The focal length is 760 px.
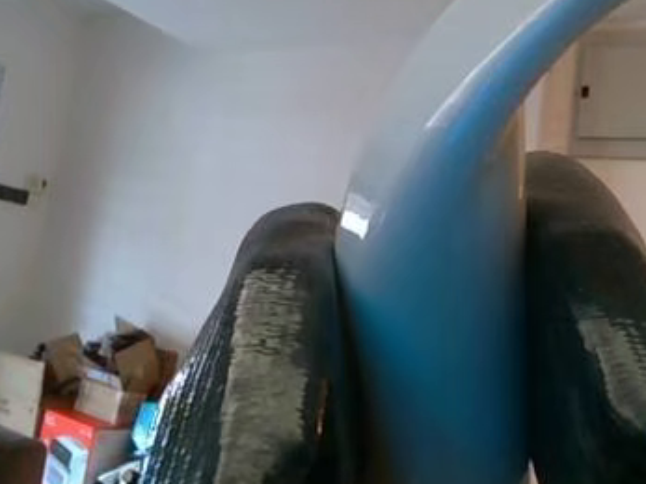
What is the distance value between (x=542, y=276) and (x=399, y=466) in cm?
2.5

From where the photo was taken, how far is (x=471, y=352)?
0.245ft

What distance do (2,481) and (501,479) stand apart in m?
0.981

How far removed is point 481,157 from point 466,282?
0.012m

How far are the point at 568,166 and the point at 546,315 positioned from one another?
2.5cm

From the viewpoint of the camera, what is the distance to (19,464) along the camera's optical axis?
94.5 cm

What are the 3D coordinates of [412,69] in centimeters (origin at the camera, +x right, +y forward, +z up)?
(0.9, 7.9, 1.8)

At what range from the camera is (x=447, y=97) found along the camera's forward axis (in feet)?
0.222

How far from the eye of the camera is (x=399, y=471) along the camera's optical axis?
8.1 cm

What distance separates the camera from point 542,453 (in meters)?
0.070

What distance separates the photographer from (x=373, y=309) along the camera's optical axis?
0.243ft

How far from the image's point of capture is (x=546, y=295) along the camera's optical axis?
0.072m

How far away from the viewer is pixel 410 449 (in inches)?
3.12

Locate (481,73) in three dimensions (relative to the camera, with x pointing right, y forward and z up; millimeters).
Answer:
(14, 66, 15)

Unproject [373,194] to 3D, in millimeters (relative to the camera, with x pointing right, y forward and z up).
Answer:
(5, 73, 5)

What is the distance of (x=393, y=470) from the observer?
8.1cm

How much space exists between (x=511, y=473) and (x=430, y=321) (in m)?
0.021
